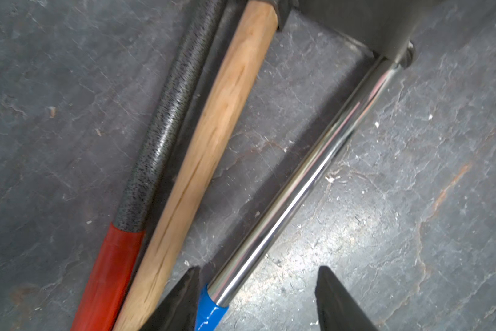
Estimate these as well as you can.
Q1. How far left/right, up/down and in/out from the fingertips is the blue handle?
A1. 0.034 metres left, then 0.072 metres down, then 0.029 metres forward

